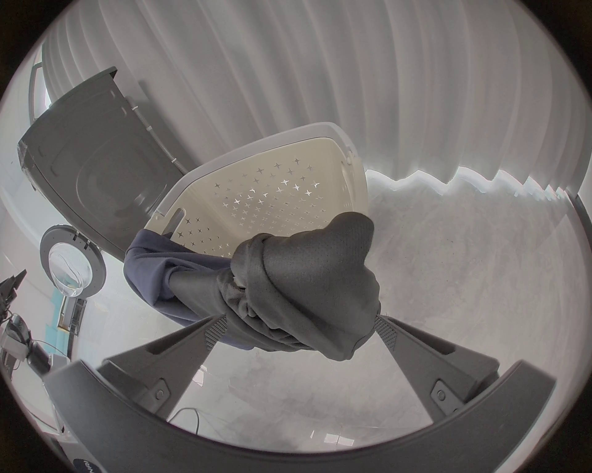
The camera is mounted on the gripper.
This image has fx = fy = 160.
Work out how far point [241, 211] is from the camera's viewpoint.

approximately 40.8 centimetres

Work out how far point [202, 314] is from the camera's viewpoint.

approximately 16.8 centimetres

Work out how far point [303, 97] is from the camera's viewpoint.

approximately 40.2 centimetres

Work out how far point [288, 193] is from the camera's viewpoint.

approximately 35.0 centimetres

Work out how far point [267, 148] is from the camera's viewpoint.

approximately 27.0 centimetres

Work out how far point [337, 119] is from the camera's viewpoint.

approximately 40.4 centimetres

